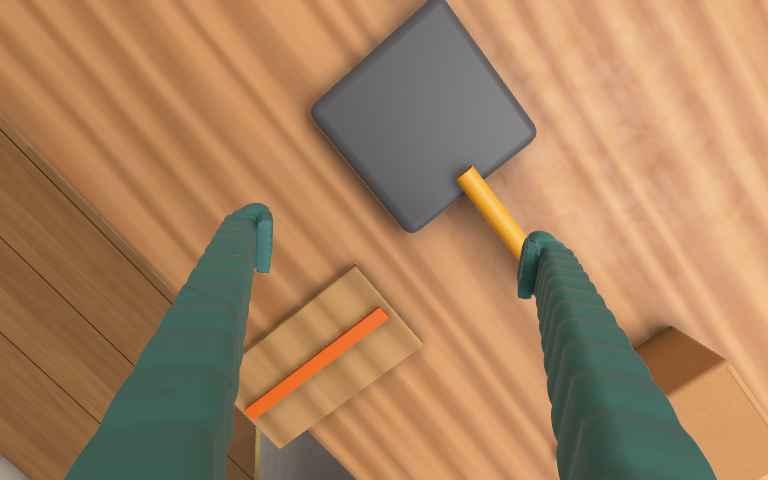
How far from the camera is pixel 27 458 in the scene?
1.466 m

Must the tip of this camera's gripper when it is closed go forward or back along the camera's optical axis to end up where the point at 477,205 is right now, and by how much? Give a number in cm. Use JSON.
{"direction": "forward", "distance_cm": 12.1}

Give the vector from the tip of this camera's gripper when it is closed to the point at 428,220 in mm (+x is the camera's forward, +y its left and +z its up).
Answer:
(143, -42, 28)

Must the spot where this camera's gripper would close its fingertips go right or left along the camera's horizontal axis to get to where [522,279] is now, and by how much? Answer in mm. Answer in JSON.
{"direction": "right", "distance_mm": 86}

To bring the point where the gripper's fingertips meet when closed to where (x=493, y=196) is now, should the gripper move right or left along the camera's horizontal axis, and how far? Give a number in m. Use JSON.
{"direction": "right", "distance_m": 0.111}

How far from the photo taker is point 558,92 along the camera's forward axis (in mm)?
439

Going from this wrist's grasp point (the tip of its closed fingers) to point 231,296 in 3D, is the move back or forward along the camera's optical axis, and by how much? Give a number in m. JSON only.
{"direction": "back", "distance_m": 0.167}

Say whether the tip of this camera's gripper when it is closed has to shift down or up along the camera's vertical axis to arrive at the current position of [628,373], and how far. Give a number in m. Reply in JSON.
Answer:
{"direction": "down", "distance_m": 0.033}

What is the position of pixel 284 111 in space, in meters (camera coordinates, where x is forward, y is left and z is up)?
(0.452, 0.118, 0.152)

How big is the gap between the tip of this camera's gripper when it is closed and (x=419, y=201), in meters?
0.146

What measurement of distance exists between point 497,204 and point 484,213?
0.055 feet

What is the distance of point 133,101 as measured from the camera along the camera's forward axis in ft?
1.488

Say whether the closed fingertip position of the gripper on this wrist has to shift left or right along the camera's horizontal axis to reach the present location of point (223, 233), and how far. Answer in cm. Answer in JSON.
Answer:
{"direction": "left", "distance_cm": 10.3}

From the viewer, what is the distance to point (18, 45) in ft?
1.454

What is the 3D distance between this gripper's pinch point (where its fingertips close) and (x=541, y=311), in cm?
12.8

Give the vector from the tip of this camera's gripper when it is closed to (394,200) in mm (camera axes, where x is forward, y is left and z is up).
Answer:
(134, -3, 50)

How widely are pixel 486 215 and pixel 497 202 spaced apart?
0.018m

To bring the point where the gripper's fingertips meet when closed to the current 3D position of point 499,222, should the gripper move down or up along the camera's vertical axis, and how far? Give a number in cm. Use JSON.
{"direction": "up", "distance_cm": 2.4}

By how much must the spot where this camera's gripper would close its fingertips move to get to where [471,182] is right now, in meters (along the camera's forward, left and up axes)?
(0.110, -0.085, 0.067)

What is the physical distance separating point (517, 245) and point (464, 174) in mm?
100
